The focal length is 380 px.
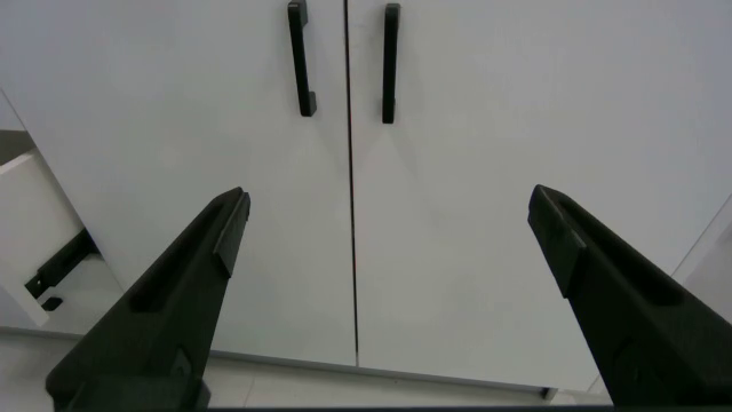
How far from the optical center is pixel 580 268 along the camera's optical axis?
0.312ft

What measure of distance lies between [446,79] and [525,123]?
92 mm

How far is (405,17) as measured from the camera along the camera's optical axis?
0.322m

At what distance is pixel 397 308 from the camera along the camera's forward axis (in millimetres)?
574

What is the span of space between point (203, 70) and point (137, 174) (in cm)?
18.0

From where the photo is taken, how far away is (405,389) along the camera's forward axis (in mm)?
712

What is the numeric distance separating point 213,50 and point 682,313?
39.2 centimetres

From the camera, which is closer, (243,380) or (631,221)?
(631,221)

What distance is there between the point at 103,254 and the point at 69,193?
0.376ft

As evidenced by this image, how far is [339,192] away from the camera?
44.8 centimetres

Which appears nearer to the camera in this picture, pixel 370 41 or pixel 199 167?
pixel 370 41

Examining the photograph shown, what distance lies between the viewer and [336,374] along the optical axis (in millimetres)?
732

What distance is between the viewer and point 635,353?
75 millimetres

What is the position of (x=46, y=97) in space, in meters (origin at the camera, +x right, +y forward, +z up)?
(-0.354, 0.412, 0.124)

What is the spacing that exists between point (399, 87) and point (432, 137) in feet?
0.212

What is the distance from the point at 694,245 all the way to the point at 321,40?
486 mm

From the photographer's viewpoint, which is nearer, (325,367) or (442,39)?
(442,39)

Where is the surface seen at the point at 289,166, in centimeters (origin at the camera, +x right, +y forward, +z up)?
(-8.5, 43.1, 4.8)

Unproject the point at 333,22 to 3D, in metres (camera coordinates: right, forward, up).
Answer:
(-0.027, 0.331, 0.166)

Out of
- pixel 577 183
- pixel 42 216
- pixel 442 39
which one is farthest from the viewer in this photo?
pixel 42 216

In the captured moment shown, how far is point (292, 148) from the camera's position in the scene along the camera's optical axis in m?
0.416

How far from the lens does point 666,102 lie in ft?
1.122

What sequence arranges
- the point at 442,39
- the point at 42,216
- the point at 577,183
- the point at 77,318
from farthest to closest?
the point at 77,318 → the point at 42,216 → the point at 577,183 → the point at 442,39
